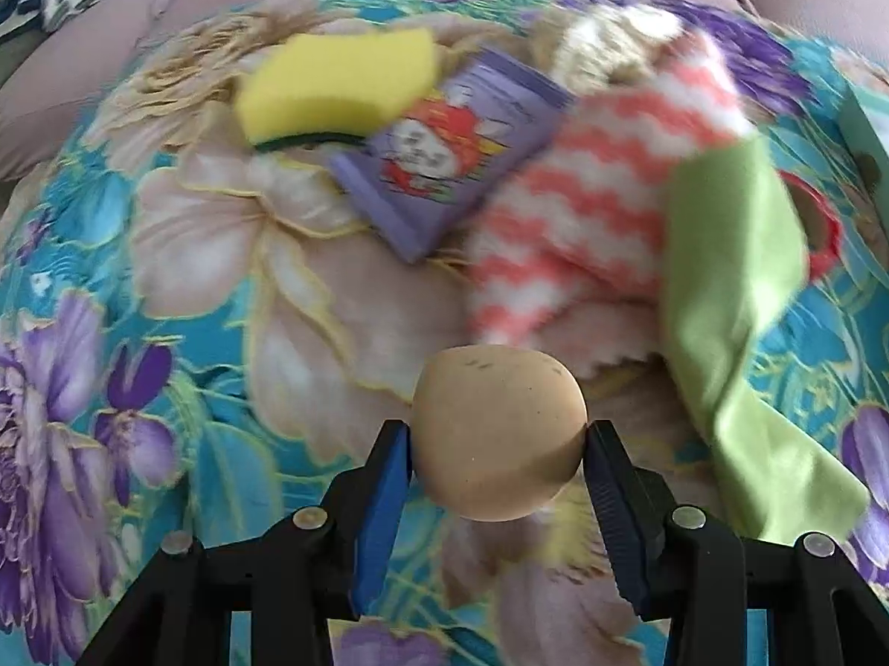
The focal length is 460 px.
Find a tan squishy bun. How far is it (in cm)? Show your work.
Location: (497, 416)
Edges: (484, 520), (509, 348)
Size in pixels = √((509 - 484)² + (520 - 348)²) = 174 px
True size ≈ 4.6 cm
Depth = focal length · true size / size in pixels = 460 · 4.6 / 174 = 12.2 cm
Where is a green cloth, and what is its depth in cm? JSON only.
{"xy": [737, 259], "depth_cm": 10.8}
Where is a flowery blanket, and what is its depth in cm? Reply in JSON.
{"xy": [196, 336], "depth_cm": 16.6}
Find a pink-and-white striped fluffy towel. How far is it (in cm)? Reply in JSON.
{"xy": [571, 235], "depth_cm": 13.2}
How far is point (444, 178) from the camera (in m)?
0.174
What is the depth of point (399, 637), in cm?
11.7
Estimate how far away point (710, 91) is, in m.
0.115
